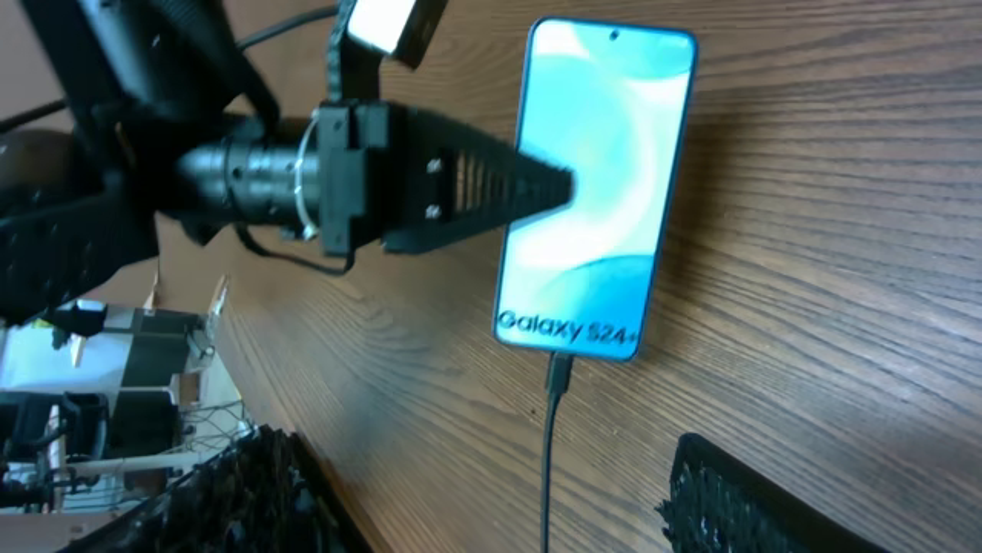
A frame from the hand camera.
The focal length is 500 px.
If I want the fingers aimed exactly at the phone, how do I shift them without going forward?

Right 5.3 cm; up 6.2 cm.

Along the approach axis only, how far from the fingertips to the phone?

Around 16.7 cm.

